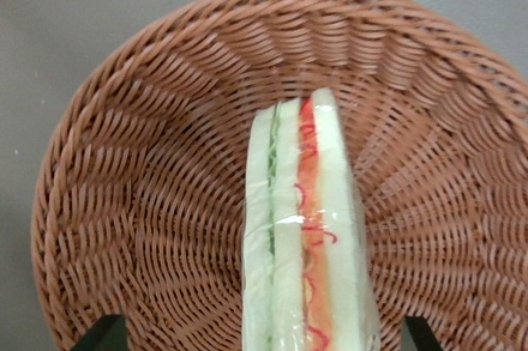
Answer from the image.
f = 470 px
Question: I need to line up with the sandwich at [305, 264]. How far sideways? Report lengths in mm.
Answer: right 14 millimetres

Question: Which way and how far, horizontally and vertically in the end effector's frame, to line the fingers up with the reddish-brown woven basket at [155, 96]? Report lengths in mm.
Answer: left 68 millimetres, up 79 millimetres

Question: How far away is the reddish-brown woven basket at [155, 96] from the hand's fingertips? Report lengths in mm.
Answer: 149 millimetres

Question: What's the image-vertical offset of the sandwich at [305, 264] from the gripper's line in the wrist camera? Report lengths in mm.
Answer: up 9 millimetres

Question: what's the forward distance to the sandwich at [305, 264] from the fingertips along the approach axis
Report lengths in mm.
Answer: 34 millimetres

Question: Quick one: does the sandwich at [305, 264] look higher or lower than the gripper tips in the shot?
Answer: higher

